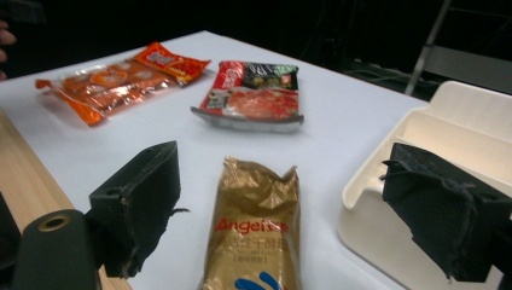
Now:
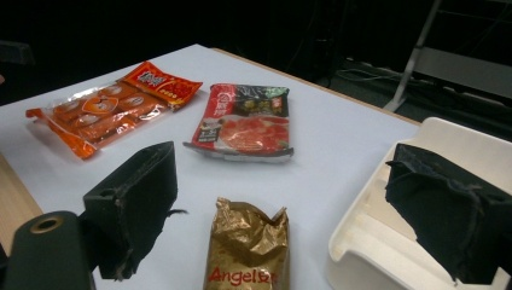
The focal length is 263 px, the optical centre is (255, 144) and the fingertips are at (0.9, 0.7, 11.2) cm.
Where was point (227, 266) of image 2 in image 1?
[234, 216]
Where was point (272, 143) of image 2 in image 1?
[281, 110]
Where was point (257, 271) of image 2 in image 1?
[266, 221]
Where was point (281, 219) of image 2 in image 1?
[291, 177]
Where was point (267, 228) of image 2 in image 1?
[276, 185]
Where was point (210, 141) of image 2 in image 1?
[218, 108]
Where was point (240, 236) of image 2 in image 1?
[248, 193]
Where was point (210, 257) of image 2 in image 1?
[217, 211]
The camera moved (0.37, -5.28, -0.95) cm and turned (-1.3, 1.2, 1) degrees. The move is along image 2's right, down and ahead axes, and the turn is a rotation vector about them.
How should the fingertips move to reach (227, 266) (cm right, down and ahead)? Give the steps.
Match in image 1: (234, 216)
Lens distortion: small
With the camera's turn undone = (234, 216) rotated by (1.3, -1.2, -1) degrees = (230, 210)
Shift in y = 210 - 266 = -56 px
Pixels from centre = 210 - 144 = 66 px
Depth = (focal length * move down - pixels from centre * move ahead) / shift = (263 * (-5.28) - 66 * (-0.95)) / (-56) = (-1388.64 - (-62.7)) / (-56) = -1325.94 / (-56) = 23.7 cm
Right of the camera = (x - centre x) * depth / focal length = (227 - 255) * 23.7 / 263 = -2.5 cm
Down from the camera = (y - centre y) * depth / focal length = (266 - 144) * 23.7 / 263 = 11.0 cm
Offset = (right, down, depth) - fingertips = (-2.5, 11.0, 23.7) - (0.9, 0.7, 11.2) = (-3.4, 10.3, 12.5) cm
Would closing now pinch that exact spot? no
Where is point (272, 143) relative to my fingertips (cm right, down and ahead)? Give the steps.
Match in image 1: (281, 110)
Lens distortion: small
With the camera's turn undone = (281, 110) rotated by (1.3, -1.2, -1) degrees = (275, 104)
Shift in y = 104 - 143 = -39 px
Pixels from centre = 104 - 144 = -40 px
Depth = (focal length * move down - pixels from centre * move ahead) / shift = (263 * (-5.28) - (-40) * (-0.95)) / (-39) = (-1388.64 - 38) / (-39) = -1426.64 / (-39) = 36.6 cm
Right of the camera = (x - centre x) * depth / focal length = (272 - 255) * 36.6 / 263 = 2.4 cm
Down from the camera = (y - centre y) * depth / focal length = (143 - 144) * 36.6 / 263 = -0.1 cm
Offset = (right, down, depth) - fingertips = (2.4, -0.1, 36.6) - (0.9, 0.7, 11.2) = (1.5, -0.8, 25.4) cm
Would closing now pinch that exact spot? no
